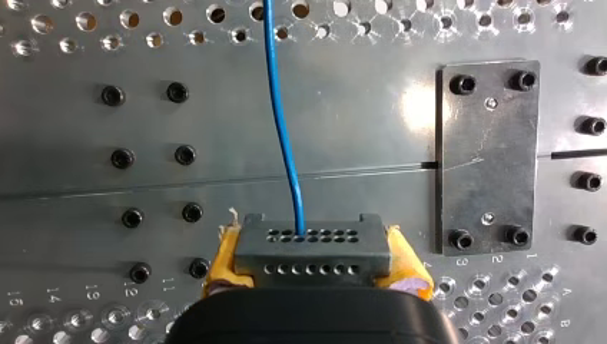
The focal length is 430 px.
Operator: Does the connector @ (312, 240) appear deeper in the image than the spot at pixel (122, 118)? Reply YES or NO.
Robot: NO.
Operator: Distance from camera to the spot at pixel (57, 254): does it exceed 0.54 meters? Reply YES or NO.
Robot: NO.
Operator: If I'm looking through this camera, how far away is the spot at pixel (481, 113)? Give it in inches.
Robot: Roughly 8.6 inches.
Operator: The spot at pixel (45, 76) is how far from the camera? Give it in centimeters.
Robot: The camera is 20.5 centimeters from the spot at pixel (45, 76).
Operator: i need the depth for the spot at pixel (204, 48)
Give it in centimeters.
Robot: Maybe 20.7 centimeters.
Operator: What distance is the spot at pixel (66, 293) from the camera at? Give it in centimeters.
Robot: Roughly 22.8 centimeters.
